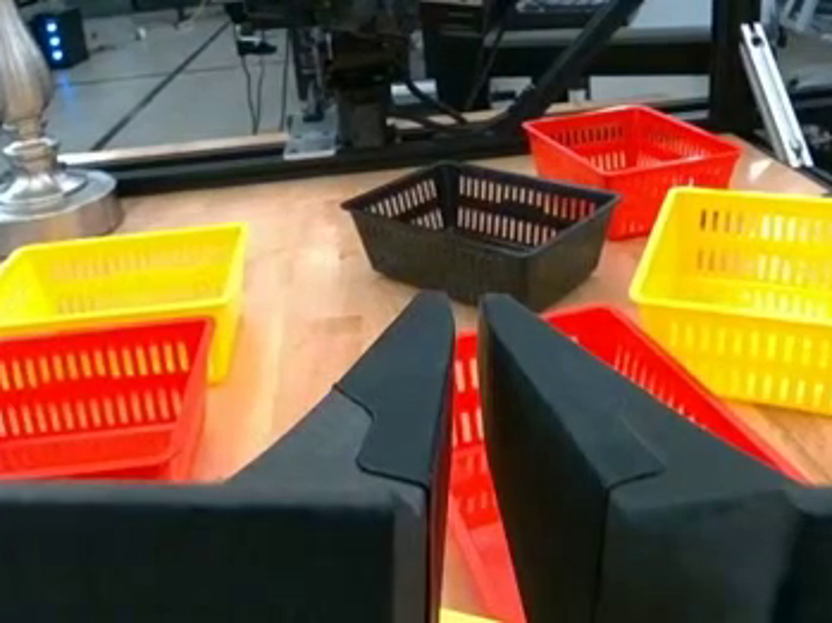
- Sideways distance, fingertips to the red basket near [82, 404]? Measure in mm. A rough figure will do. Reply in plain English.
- 164 millimetres to the left, approximately.
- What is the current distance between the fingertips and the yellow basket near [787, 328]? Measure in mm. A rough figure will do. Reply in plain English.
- I estimate 286 millimetres.
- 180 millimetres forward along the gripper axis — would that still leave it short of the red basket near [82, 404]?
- Yes
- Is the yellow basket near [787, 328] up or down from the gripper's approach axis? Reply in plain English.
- Move down.
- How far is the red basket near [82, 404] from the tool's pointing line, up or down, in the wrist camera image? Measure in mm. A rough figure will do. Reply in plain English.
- 172 millimetres down in the wrist view.
